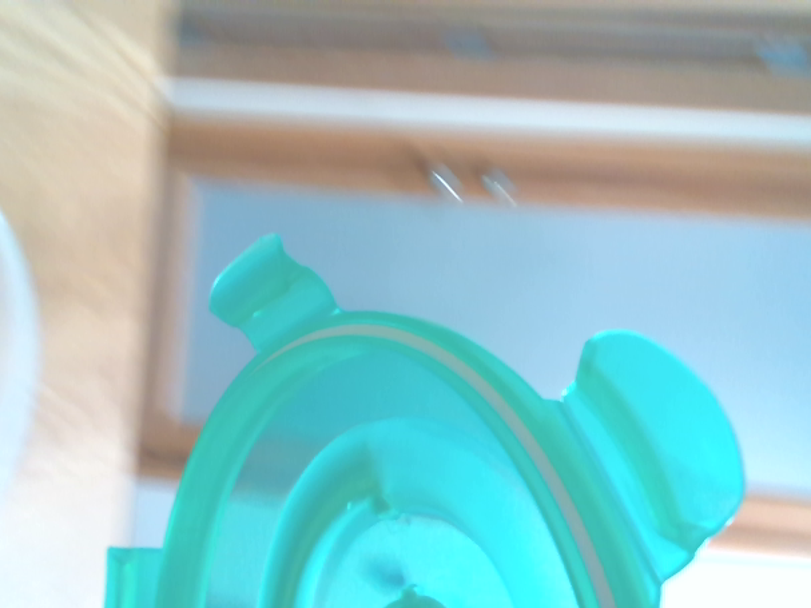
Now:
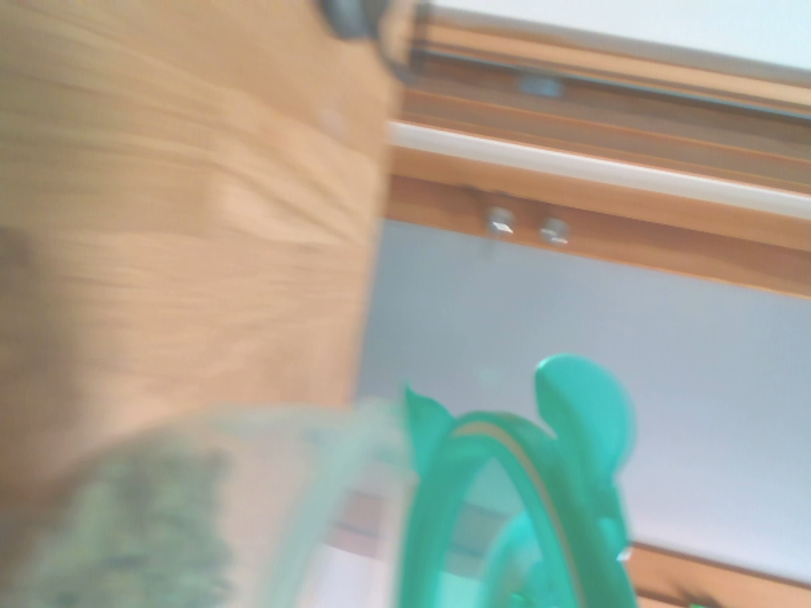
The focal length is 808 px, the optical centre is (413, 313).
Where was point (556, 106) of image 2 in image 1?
[460, 48]
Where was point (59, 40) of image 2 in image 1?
out of view
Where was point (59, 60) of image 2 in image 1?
out of view
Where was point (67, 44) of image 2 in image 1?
out of view
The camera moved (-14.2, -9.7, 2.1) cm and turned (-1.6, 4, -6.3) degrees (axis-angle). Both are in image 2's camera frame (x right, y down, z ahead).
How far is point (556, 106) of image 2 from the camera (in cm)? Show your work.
Same point in image 1: (460, 48)
Lens distortion: small
With the camera's turn undone = (460, 48) rotated by (1.6, -4, 6.3) degrees = (434, 27)
Parallax in x = 434 - 556 = -122 px
Pixels from centre = 434 - 413 = 21 px
Depth = (focal length * move right - pixels from centre * move ahead) / parallax = (808 * (-14.2) - 21 * 2.1) / (-122) = (-11473.6 - 44.1) / (-122) = -11517.7 / (-122) = 94.4 cm
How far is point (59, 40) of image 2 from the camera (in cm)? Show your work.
Same point in image 1: out of view, so can't triangulate
Estimated depth ~ 21.3 cm
